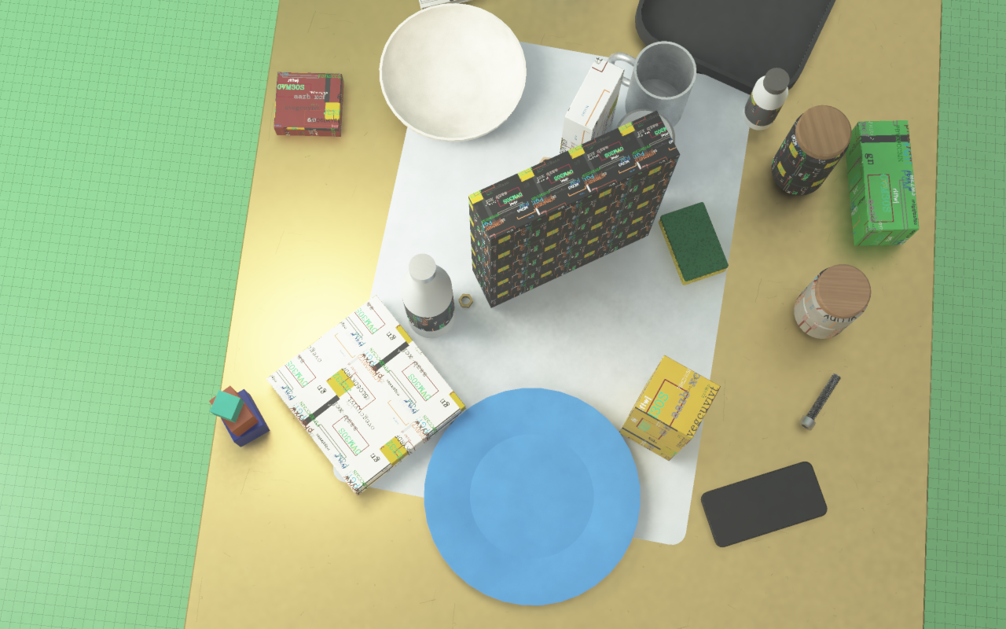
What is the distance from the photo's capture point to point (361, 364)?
5.391 feet

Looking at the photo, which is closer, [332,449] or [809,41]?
[332,449]

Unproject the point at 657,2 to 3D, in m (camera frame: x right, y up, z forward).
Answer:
(0.206, 0.415, 1.793)

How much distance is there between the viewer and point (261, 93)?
2503 millimetres

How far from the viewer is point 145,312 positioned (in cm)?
240.6

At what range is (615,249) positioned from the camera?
5.613 feet

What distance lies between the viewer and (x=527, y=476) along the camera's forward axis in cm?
164.6

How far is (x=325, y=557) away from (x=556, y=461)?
0.993ft

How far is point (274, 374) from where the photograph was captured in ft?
5.378

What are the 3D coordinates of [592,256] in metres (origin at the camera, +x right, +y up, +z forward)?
(0.112, 0.072, 1.687)

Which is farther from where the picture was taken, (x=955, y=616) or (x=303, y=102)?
(x=955, y=616)

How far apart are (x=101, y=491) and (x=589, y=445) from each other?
1063mm

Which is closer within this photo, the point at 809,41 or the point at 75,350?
the point at 809,41

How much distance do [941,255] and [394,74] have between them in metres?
1.187

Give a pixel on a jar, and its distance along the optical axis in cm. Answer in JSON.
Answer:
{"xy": [832, 301], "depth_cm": 158.2}

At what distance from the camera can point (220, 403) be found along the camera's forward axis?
1.552 metres

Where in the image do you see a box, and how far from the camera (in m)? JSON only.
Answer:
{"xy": [309, 104], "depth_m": 1.730}

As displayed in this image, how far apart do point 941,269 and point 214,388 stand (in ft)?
4.329

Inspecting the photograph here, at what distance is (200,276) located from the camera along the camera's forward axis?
7.948 feet
